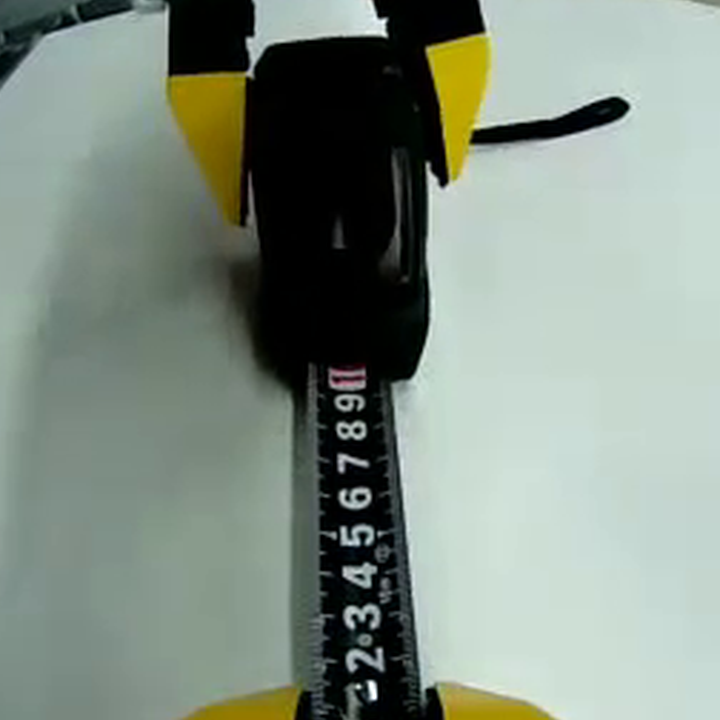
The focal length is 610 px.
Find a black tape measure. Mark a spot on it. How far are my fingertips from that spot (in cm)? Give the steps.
Where the fingertips would meet: pixel (394, 683), depth ≈ 12.5 cm
Black tape measure: pixel (361, 635), depth ≈ 12.3 cm
Forward = object depth - fingertip depth = 12.3 - 12.5 = -0.2 cm
Right of the fingertips ≈ -0.7 cm
Down from the fingertips ≈ -1.3 cm
Total distance = sqrt(forward^2 + right^2 + down^2) = sqrt((-0.2)^2 + (-0.7)^2 + (-1.3)^2) = 1.5 cm
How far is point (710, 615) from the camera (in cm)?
13.9
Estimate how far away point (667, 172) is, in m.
0.250
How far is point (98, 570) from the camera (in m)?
0.149
